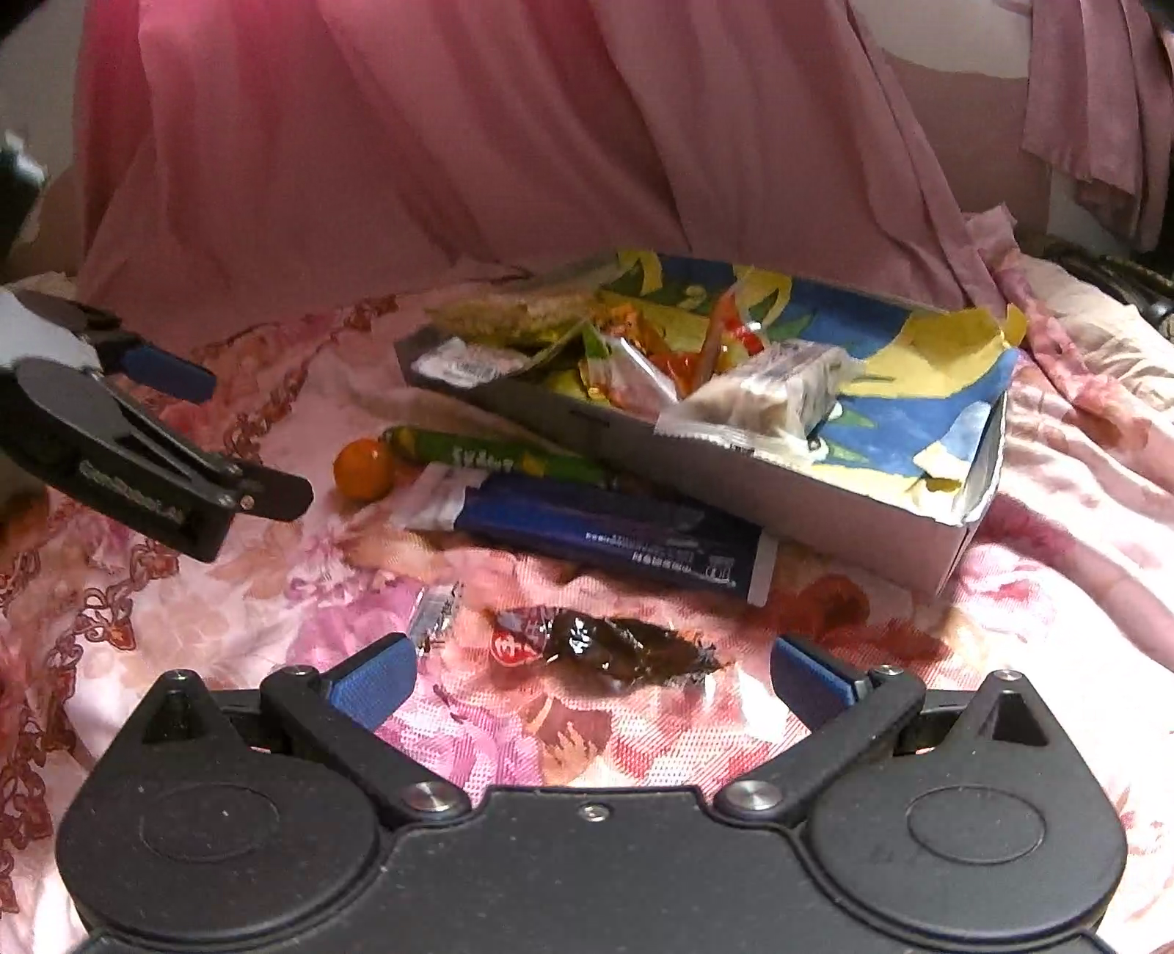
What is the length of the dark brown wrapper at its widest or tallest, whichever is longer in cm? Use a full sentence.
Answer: The maximum extent of the dark brown wrapper is roughly 8.6 cm.
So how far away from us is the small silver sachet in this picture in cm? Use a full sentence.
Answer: In camera coordinates, the small silver sachet has a depth of 21.4 cm.
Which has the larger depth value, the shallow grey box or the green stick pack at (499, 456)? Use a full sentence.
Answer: In this photo, of the shallow grey box and the green stick pack at (499, 456), the more distant one is the green stick pack.
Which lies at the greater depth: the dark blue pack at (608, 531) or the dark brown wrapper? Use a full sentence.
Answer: Of the dark blue pack at (608, 531) and the dark brown wrapper, the more distant from the viewpoint is the dark blue pack.
